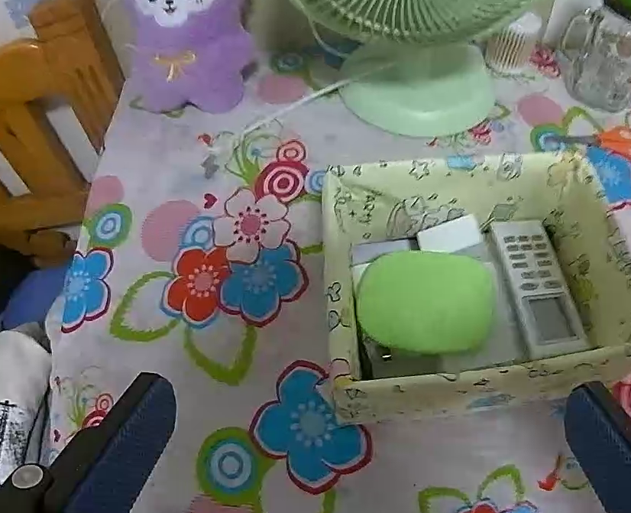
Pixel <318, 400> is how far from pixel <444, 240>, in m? 0.15 m
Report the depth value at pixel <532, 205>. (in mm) 340 mm
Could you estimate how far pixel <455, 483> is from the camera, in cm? 29 cm
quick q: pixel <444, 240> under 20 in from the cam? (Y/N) Y
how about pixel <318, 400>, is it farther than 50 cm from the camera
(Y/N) N
